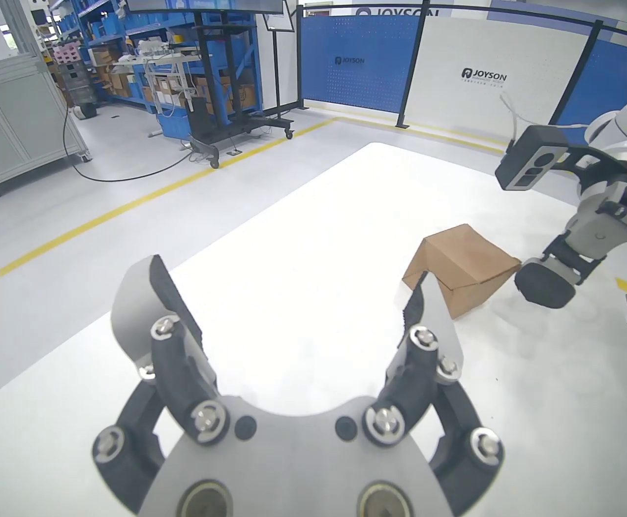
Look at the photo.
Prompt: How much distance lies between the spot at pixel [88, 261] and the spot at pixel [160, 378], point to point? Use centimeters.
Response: 151.5 cm

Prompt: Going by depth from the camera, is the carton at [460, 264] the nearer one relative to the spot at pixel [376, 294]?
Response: yes

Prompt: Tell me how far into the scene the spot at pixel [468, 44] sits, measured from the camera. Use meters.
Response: Approximately 2.147 m.

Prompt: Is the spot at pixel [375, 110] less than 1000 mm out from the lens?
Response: no

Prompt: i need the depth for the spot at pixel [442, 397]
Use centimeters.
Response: Maybe 8.1 cm.

